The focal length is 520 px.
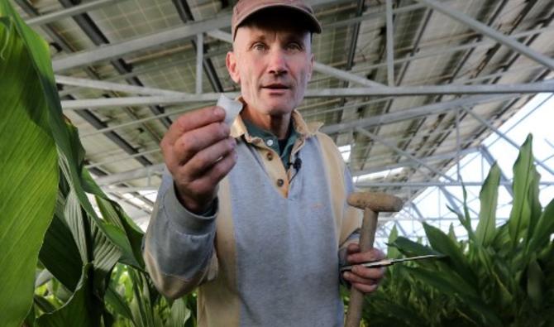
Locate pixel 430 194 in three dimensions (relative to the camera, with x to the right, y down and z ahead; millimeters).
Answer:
(4553, 933, 15344)

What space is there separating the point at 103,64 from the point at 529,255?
13.3 feet

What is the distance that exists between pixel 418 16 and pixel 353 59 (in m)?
0.80

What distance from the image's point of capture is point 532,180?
0.91 meters

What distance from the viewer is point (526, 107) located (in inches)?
362

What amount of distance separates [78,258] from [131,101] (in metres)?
3.67

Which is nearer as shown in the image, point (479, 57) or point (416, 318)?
point (416, 318)

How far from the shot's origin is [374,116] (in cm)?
756

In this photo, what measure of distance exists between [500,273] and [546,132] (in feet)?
32.5

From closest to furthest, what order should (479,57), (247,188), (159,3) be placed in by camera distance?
(247,188), (159,3), (479,57)

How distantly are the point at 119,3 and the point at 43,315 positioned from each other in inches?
130

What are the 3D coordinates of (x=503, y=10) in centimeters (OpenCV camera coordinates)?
(211, -143, 482)

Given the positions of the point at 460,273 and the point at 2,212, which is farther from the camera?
the point at 460,273

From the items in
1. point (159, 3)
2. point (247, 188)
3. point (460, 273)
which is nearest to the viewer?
point (247, 188)

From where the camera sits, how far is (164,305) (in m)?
1.27

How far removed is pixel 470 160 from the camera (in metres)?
12.7

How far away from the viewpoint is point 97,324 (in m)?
0.60

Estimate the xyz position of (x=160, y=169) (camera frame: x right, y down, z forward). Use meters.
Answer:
(-1.73, 0.09, 7.72)

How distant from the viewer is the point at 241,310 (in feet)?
2.26

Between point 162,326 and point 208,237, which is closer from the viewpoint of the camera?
point 208,237

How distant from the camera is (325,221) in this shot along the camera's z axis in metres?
0.76

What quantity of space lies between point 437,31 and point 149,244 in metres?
5.05

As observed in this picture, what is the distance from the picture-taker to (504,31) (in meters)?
5.44
